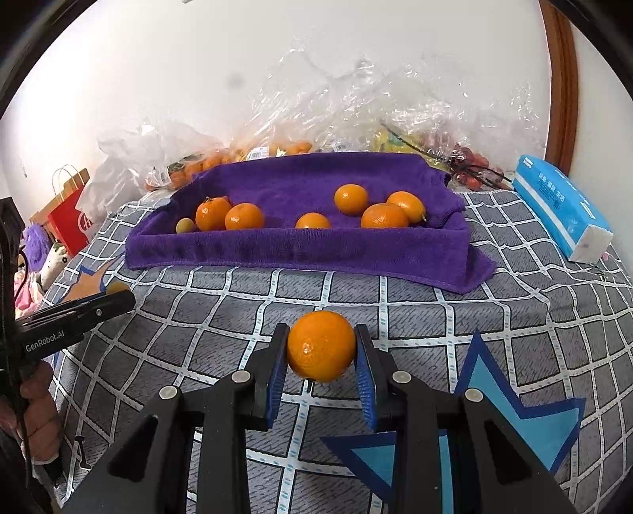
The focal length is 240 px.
Question: Any idea how wide the orange @ [321, 339] is? Roughly is fine.
Answer: 3 cm

Question: how far apart the purple towel @ [438, 256] and the orange @ [321, 339]
Roughly is fine.
Answer: 12 cm

Question: Along the viewing direction, how far away is the orange @ [321, 339]? Roughly is fine.
Answer: 9 cm

